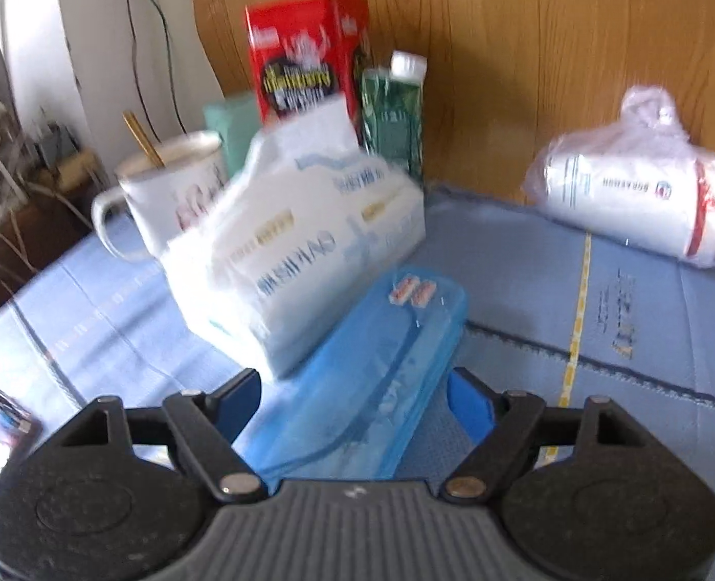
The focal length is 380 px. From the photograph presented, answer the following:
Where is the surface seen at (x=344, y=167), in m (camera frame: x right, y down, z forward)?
(-0.007, -0.074, 0.223)

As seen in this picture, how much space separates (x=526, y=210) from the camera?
301mm

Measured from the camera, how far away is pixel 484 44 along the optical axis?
0.966 feet

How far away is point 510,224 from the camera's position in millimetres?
286

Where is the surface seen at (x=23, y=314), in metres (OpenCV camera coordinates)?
(-0.312, 0.025, 0.254)

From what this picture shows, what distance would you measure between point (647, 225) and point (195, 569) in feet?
1.017

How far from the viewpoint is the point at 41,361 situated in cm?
20.8

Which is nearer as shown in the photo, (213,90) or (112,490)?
(112,490)

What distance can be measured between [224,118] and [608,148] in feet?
1.137

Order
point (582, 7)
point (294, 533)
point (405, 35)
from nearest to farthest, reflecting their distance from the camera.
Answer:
point (294, 533) → point (582, 7) → point (405, 35)

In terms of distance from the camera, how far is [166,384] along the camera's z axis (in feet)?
0.622

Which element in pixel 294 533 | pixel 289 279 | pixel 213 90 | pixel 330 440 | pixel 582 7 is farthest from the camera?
pixel 213 90

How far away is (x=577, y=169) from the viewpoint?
0.816ft

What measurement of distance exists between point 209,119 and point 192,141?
0.268 ft

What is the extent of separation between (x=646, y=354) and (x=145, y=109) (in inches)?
26.66

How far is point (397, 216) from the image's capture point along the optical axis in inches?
9.04

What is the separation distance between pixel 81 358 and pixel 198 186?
0.148 metres

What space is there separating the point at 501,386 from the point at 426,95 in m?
0.309

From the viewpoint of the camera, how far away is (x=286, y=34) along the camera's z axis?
0.246 m

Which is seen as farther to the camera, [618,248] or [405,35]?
[405,35]

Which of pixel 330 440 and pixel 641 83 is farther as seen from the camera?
pixel 641 83

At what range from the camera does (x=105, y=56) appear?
1.276 feet

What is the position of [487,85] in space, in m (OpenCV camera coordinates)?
(0.128, -0.200, 0.320)
